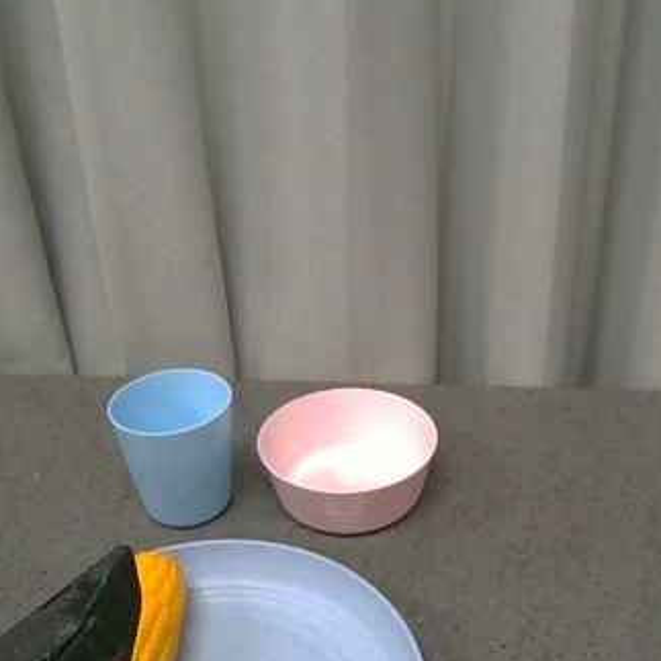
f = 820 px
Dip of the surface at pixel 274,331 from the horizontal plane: 87 deg
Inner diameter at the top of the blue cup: 7.0 cm
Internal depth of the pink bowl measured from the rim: 4.2 cm
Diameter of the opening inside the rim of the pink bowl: 11.1 cm
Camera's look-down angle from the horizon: 26 deg
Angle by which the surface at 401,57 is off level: 89 deg
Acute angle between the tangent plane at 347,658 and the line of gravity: 66 deg
